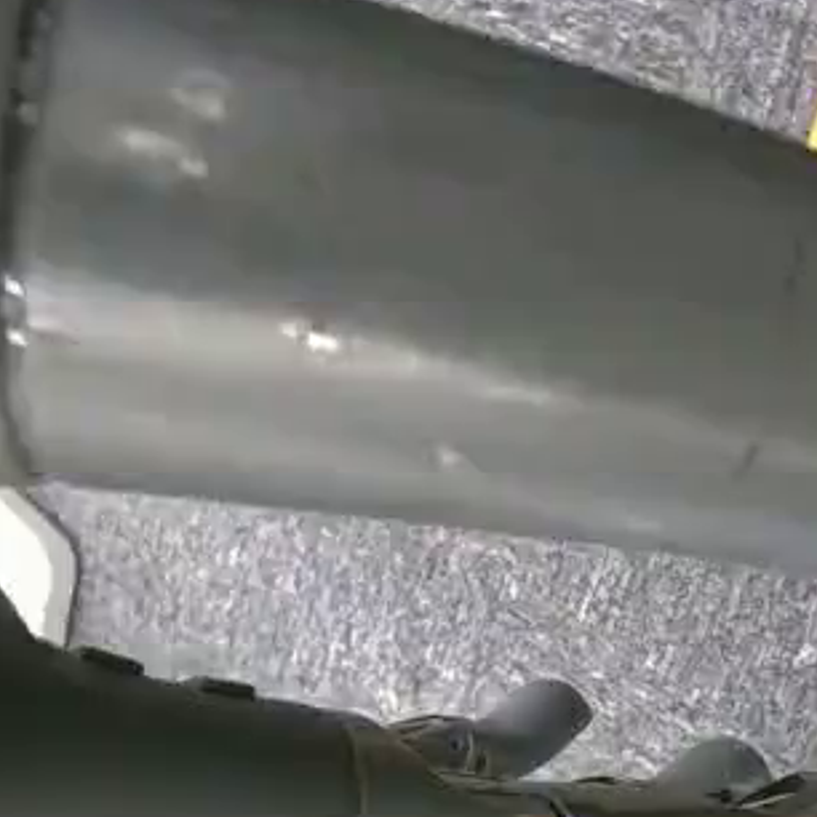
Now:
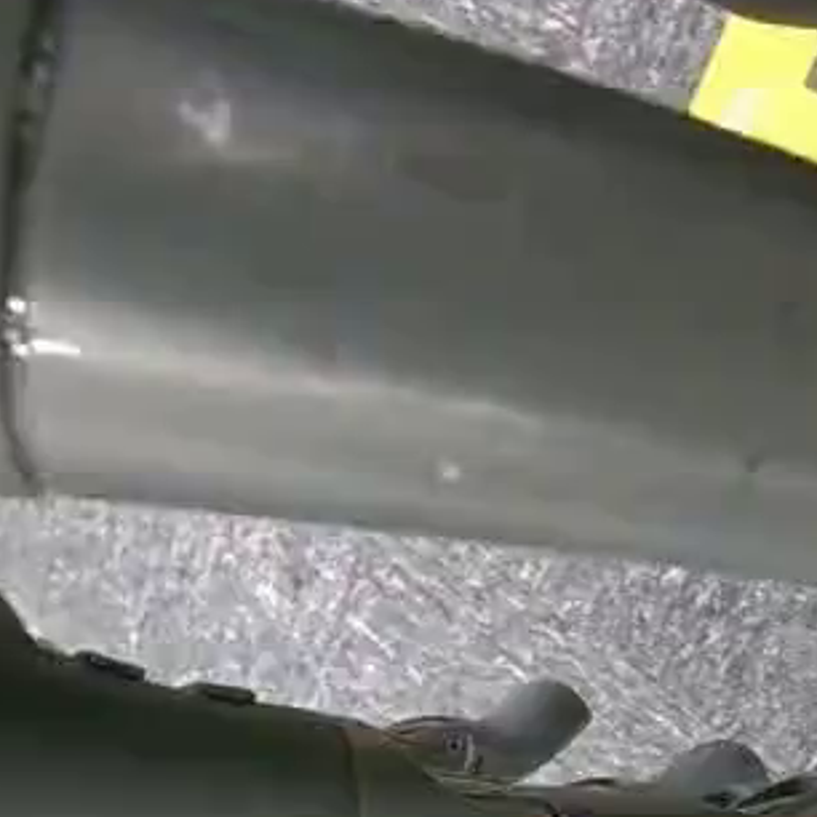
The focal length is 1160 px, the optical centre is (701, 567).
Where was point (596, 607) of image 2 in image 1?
[726, 693]
